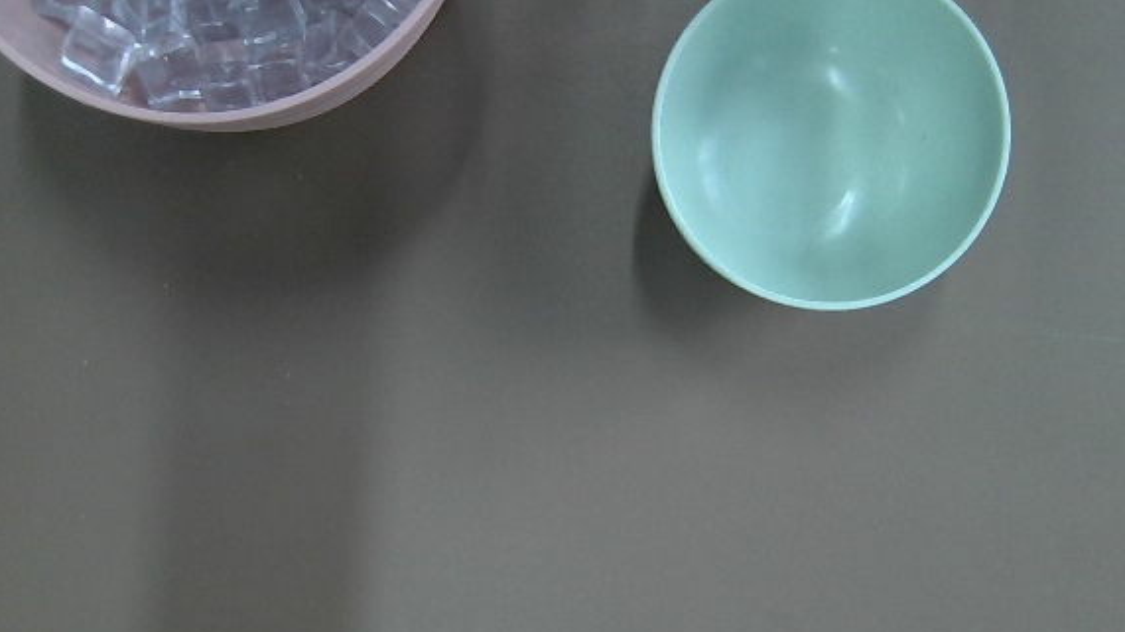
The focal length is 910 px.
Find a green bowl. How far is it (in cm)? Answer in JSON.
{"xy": [834, 115], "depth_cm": 39.4}
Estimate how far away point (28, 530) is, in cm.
40.3
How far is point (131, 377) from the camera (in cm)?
40.3
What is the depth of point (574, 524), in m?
0.403
